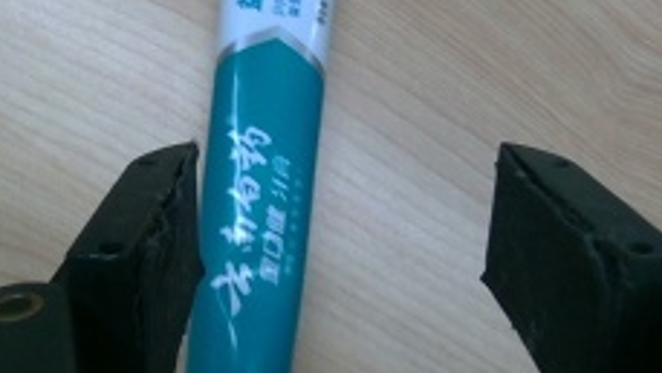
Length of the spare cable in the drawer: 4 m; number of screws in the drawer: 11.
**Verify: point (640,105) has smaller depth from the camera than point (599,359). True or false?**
false

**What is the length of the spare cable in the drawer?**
4 m

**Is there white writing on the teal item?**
Yes, there is.

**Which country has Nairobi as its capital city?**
Kenya

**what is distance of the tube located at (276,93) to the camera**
0.19 meters

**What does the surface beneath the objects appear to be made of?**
It appears to be made of light-coloured wood or a wood-effect laminate.

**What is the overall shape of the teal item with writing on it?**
It is long and narrow, like a slender tube.

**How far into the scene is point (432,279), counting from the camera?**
0.21 meters

